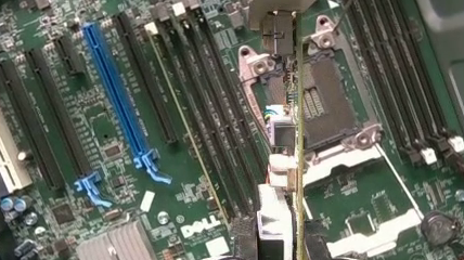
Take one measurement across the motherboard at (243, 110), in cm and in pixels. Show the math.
Physical size ≈ 30.5 cm
Edge pixels: (3, 212), (426, 33)
Apparent size = sqrt((426 - 3)^2 + (212 - 33)^2) = 459 px
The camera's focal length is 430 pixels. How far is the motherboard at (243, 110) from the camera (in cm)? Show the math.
Depth = focal length * physical size / apparent size = 430 * 30.5 / 459 = 28.6 cm
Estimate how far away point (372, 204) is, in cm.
29.3
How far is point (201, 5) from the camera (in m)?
0.280
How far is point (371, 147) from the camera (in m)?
0.281
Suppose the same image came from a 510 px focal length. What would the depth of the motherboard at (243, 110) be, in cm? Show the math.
Depth = focal length * physical size / apparent size = 510 * 30.5 / 459 = 33.9 cm
